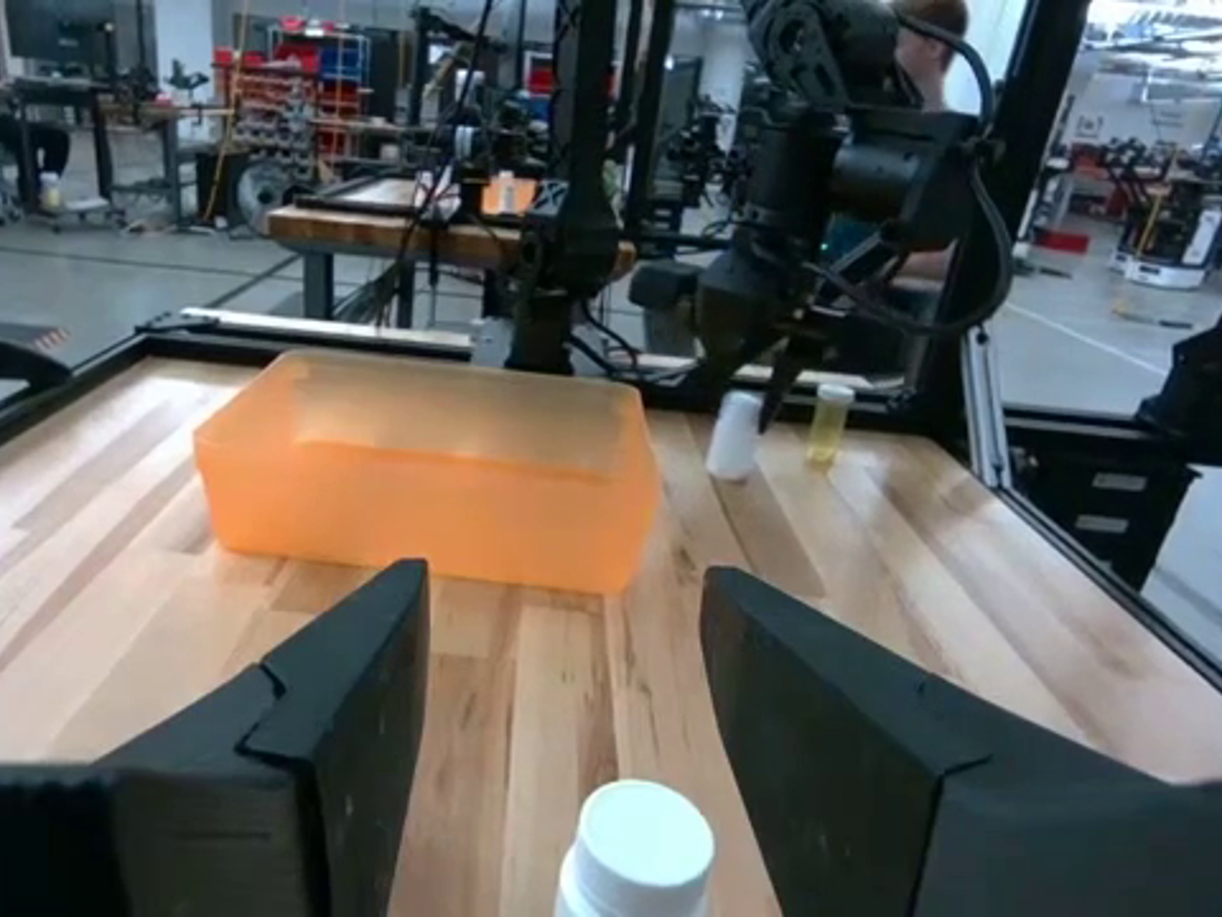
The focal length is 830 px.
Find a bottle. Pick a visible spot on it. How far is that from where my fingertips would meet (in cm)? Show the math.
Where the fingertips would meet: at (579, 610), depth ~ 11.0 cm
Bottle: at (635, 869), depth ~ 20.9 cm
Ahead = object depth - fingertip depth = 20.9 - 11.0 = 9.9 cm
Right of the fingertips ~ 2.4 cm
Down from the fingertips ~ 8.4 cm
Straight-line distance = sqrt(ahead**2 + right**2 + down**2) = sqrt(9.9**2 + 2.4**2 + 8.4**2) = 13.2 cm
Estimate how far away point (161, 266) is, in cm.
437.7
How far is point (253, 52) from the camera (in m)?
4.438
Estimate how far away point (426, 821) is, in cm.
30.3
